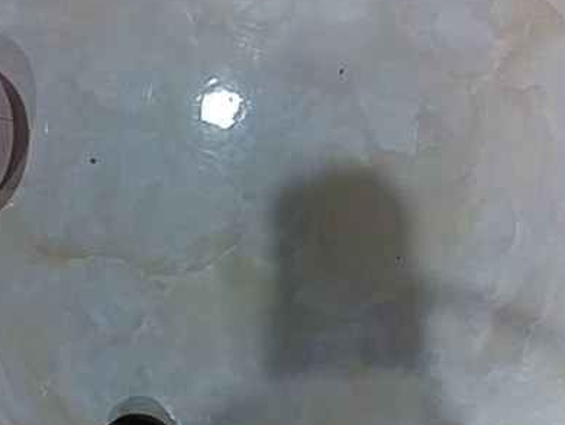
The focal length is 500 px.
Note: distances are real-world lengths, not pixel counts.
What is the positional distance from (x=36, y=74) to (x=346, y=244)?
0.334 feet

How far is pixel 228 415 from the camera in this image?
13.6 centimetres

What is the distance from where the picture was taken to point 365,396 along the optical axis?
0.449ft

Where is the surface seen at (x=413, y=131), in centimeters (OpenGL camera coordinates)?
(3.6, 2.3, -13.2)

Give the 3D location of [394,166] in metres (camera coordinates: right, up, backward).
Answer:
(0.031, 0.013, -0.133)

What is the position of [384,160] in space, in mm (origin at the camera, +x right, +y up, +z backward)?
(28, 14, -133)

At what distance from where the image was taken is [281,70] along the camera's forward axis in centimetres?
13.1

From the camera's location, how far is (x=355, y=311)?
135mm

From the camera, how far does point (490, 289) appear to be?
0.444ft

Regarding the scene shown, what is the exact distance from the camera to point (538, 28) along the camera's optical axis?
5.14 inches

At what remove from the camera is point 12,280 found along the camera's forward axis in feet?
0.436

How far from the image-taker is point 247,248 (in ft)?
0.438

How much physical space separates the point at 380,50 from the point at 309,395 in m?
0.100

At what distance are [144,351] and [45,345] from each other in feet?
0.105

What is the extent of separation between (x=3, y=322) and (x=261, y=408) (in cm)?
8.4

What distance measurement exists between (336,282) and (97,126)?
0.079 metres

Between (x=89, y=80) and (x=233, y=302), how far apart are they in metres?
0.075

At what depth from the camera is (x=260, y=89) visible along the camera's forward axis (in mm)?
131
